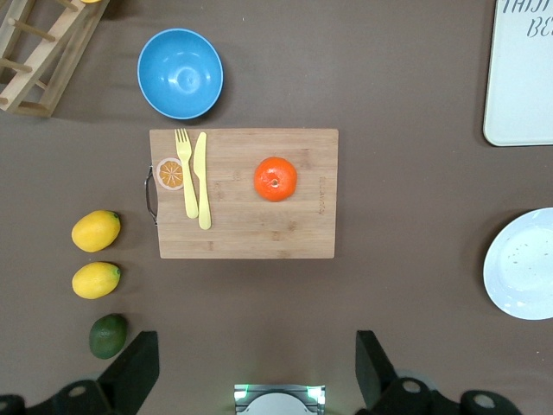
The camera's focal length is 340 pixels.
A list of the two items meant to run from left to right was accidentally written right to left. Which item heads that mistaken list, the dark green lime or the orange located at (275,176)?
a: the orange b: the dark green lime
-> a
To crop this photo so the orange located at (275,176) is cut out but the dark green lime stays in, which side should be trimmed: left or right?
a: left b: right
-> b
Turning the image 90 degrees counterclockwise, in which half would the white plate located at (519,258) land, top or bottom?
a: top b: bottom
-> a
